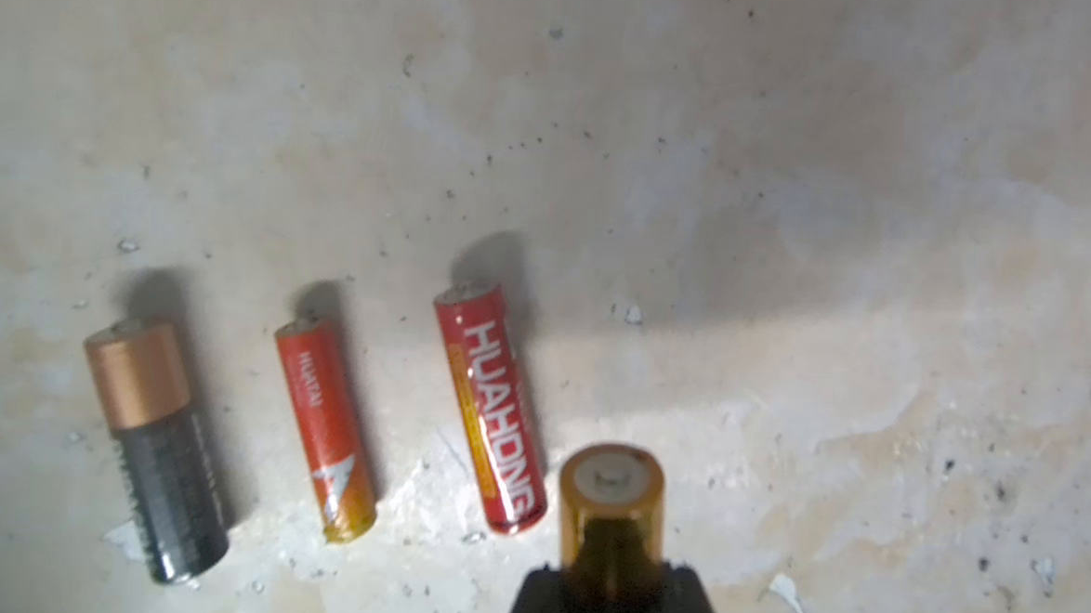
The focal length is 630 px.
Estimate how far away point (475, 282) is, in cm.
12.8
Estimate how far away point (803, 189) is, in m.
0.13
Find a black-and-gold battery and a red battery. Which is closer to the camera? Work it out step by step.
Black-and-gold battery: pixel (611, 479), depth ≈ 8.2 cm
Red battery: pixel (468, 309), depth ≈ 11.6 cm
Depths: 8.2 < 11.6
Closer: black-and-gold battery
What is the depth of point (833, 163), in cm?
13.0
